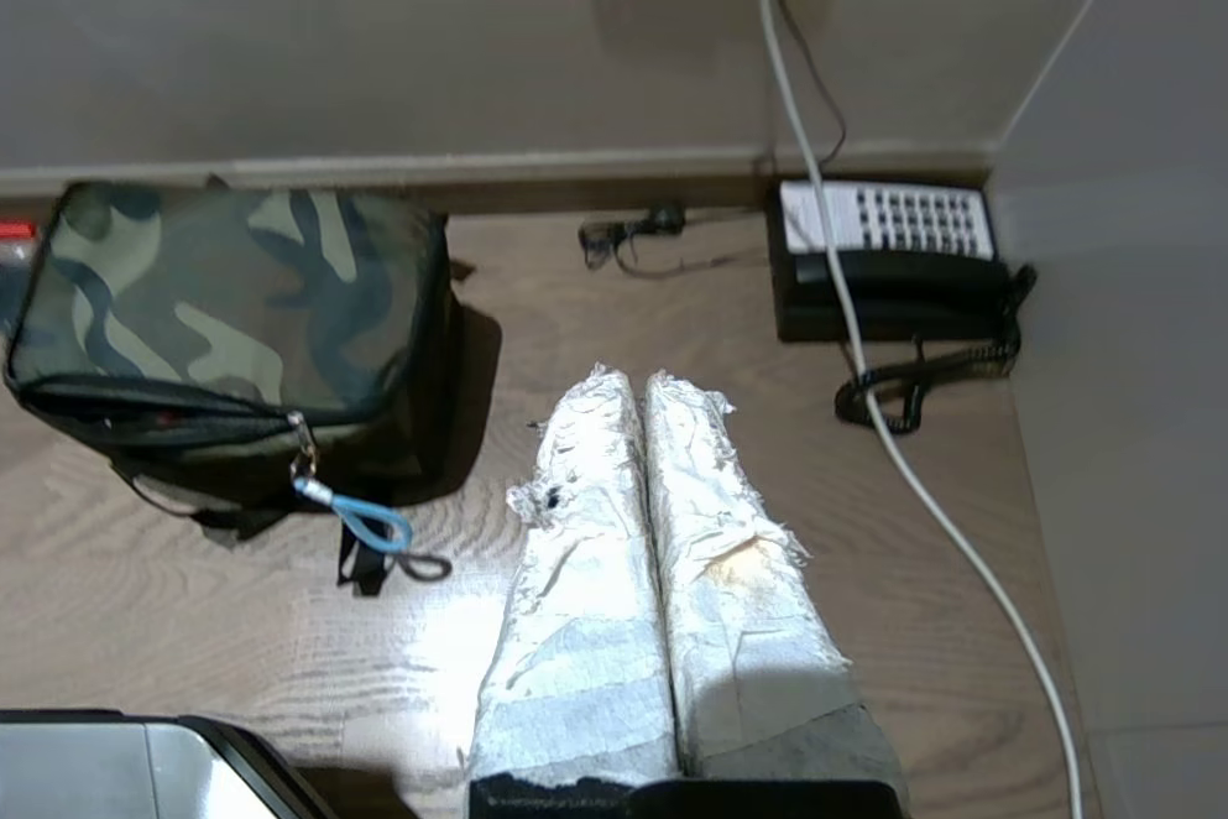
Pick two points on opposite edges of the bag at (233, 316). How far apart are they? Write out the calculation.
Actual span ≈ 29.8 cm
Opposite edges: (224, 526), (239, 190)
Apparent span = √((239 − 224)² + (526 − 190)²) = 336 px
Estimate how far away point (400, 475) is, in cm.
69.0
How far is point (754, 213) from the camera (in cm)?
81.5
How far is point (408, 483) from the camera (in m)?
0.729
